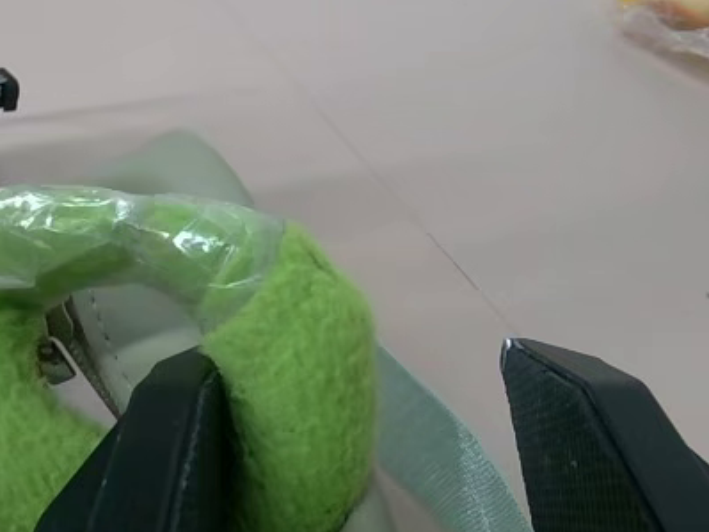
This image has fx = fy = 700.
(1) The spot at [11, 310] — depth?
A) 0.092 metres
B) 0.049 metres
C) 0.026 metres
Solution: A)
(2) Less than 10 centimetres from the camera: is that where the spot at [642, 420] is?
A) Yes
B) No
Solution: A)
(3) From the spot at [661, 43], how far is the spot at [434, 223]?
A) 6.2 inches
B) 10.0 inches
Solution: B)
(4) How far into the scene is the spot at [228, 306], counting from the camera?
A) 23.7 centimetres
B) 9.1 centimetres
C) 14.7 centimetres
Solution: B)
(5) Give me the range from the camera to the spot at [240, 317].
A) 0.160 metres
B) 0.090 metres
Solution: B)
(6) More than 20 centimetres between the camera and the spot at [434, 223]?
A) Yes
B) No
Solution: A)
